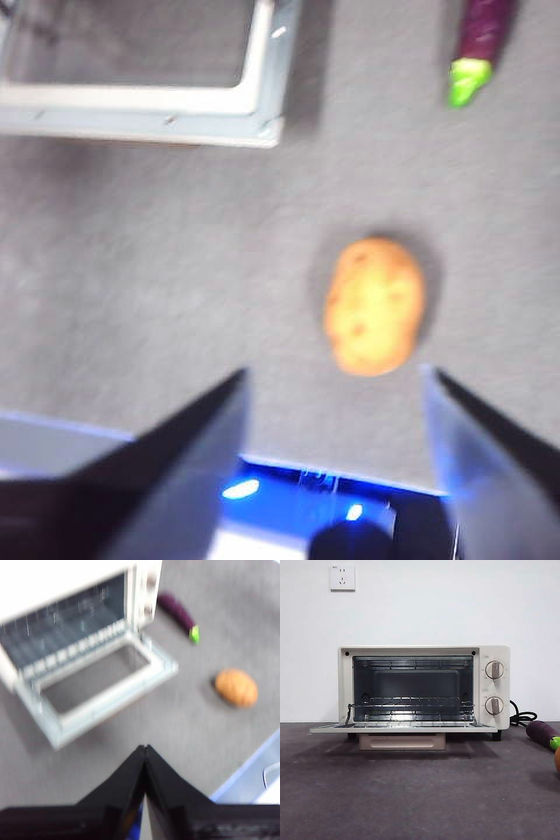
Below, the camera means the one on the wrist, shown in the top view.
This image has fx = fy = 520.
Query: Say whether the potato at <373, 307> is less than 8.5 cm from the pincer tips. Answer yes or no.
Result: No
